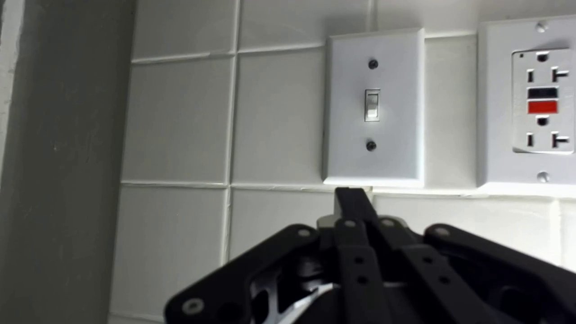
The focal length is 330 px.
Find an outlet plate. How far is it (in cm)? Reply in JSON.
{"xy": [542, 168], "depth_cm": 20.2}
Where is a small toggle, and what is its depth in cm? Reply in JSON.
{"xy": [372, 105], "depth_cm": 23.4}
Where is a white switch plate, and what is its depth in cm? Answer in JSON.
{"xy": [374, 167], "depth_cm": 22.9}
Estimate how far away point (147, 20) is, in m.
0.301
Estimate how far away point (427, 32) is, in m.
0.235
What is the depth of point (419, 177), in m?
0.221
